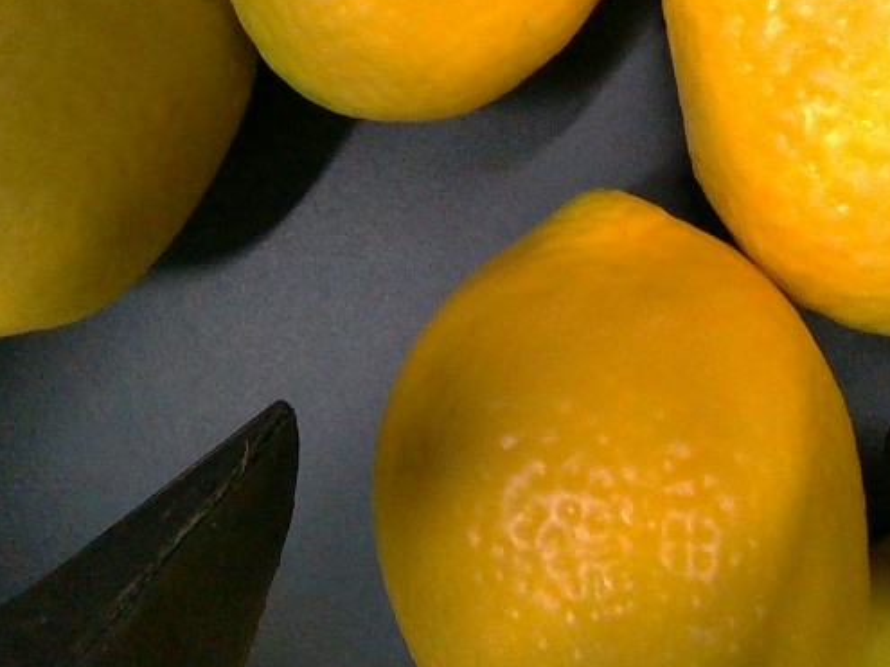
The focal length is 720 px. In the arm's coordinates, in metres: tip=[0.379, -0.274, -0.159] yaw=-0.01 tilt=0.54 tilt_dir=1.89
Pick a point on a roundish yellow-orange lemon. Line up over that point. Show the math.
Roundish yellow-orange lemon: at (621, 461)
Where the gripper would land: (589, 433)
Error right in the picture ≈ 0.006 m
Error up in the picture ≈ 0.004 m
Picture right, in the arm's axes = (cos(yaw), sin(yaw)) = (cos(-0.01), sin(-0.01)) = (1.000, -0.010)
Picture up, in the arm's axes = (-sin(yaw), cos(yaw)) = (0.010, 1.000)
Move = error right · picture right + error up · picture up = 0.006 · (1.000, -0.010) + 0.004 · (0.010, 1.000) = (0.006, 0.004) m
New position = tip + move = (0.379, -0.274) + (0.006, 0.004) = (0.385, -0.270) m
Length of the move = √(0.006² + 0.004²) = 0.007 m
Lined up before moving (within 0.02 m)? 0.007 < 0.02, so yes
